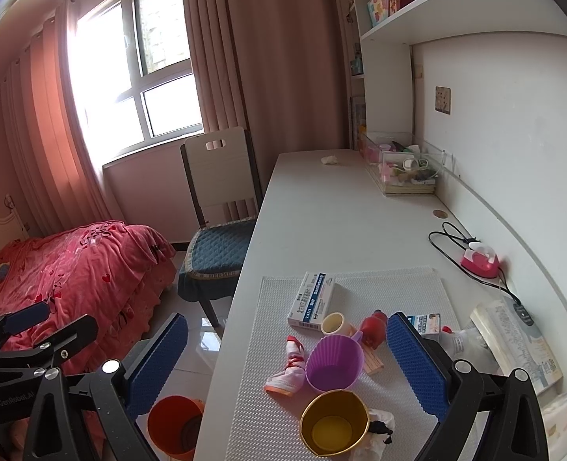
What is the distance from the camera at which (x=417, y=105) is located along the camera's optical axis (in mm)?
742

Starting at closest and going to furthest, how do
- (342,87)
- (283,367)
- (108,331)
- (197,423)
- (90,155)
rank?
(283,367)
(197,423)
(108,331)
(342,87)
(90,155)

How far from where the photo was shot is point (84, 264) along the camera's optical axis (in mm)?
861

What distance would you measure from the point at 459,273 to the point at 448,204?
0.29 metres

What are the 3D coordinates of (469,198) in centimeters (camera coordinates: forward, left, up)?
(48.2, -47.2, 9.2)

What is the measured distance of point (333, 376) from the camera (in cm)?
28.0

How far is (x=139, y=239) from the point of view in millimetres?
1133

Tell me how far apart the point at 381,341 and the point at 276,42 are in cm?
126.7

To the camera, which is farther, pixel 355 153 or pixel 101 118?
pixel 101 118

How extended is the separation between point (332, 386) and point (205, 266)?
2.685 feet

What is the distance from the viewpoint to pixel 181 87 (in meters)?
1.26

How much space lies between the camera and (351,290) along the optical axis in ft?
1.34

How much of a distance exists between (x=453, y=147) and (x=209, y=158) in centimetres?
104.4

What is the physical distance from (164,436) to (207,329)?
0.68 meters

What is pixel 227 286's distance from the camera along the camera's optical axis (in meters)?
1.00

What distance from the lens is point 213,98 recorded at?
1.09m

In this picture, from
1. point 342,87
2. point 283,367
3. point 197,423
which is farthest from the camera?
point 342,87

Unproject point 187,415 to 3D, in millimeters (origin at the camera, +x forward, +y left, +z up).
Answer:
(653, 360, -672)

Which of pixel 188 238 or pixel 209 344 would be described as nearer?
pixel 209 344

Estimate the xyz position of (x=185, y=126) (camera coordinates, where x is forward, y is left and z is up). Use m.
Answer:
(1.411, 0.643, 0.696)

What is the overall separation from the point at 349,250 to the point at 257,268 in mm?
199

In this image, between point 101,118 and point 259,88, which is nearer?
point 259,88

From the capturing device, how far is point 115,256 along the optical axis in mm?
973
